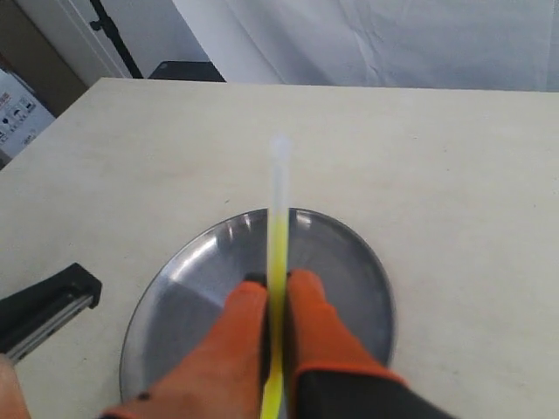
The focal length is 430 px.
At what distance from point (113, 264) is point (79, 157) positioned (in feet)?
0.88

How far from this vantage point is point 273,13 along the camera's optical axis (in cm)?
73.6

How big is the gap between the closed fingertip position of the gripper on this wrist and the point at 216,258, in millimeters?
353

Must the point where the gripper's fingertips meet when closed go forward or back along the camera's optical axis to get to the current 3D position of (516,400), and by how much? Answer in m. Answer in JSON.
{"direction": "forward", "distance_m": 0.180}

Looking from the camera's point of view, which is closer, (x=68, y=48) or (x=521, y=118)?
(x=521, y=118)

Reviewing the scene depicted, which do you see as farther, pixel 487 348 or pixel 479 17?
pixel 479 17

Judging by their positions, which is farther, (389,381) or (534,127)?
(534,127)

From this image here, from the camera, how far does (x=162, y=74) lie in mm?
1290

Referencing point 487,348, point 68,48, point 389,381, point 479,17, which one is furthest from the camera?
point 68,48

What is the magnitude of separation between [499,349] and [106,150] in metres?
0.60

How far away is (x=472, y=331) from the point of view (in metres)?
0.34

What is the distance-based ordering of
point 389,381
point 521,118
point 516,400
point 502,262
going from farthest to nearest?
point 521,118 > point 502,262 > point 516,400 > point 389,381

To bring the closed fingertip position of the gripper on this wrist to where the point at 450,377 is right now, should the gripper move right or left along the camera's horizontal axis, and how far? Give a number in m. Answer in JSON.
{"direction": "right", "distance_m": 0.128}

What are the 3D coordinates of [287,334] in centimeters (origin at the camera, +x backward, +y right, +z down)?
(-8.8, 0.2, 2.9)

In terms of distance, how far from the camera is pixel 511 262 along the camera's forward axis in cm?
36.3

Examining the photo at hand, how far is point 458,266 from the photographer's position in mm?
376

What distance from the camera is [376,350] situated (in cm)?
34.4

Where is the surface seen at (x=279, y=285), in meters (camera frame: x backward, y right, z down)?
(-0.106, 0.000, 0.023)

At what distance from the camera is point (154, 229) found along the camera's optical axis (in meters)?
0.54

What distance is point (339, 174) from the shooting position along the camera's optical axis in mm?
494

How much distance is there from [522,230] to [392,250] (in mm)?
111

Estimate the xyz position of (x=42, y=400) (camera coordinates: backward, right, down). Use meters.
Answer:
(-0.428, -0.233, 0.207)

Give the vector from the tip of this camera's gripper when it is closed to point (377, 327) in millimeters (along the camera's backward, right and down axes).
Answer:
(-237, 82, 81)

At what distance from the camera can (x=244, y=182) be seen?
0.54m

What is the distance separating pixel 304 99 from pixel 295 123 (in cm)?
5.0

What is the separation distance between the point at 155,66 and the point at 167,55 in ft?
0.31

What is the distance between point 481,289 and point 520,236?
62 millimetres
